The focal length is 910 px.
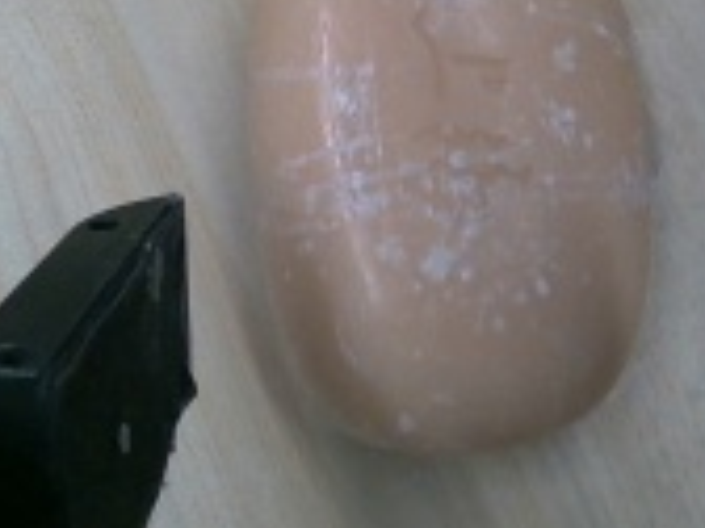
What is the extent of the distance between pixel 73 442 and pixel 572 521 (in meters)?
0.10

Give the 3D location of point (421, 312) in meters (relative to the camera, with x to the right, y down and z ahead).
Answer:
(0.009, 0.006, 0.122)

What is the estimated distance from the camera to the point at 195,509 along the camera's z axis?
145mm

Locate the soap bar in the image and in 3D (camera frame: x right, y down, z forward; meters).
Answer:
(451, 136), at (0.014, -0.017, 0.123)

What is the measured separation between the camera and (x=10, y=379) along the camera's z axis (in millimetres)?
68

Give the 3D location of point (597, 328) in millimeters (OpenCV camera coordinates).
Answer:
(34, 9, 126)

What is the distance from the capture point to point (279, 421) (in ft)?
0.48

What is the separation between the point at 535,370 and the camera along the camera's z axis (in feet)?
0.41

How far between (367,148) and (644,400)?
64 mm

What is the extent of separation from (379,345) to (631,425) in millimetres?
50

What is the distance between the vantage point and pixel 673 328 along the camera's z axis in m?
0.15

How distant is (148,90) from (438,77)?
5.1 centimetres

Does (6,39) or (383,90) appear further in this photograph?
(6,39)

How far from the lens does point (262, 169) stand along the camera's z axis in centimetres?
12.9

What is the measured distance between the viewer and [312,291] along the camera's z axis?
125mm

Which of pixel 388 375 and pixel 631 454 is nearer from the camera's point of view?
pixel 388 375

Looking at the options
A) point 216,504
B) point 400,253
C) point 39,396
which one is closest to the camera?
point 39,396

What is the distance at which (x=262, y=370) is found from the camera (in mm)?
146
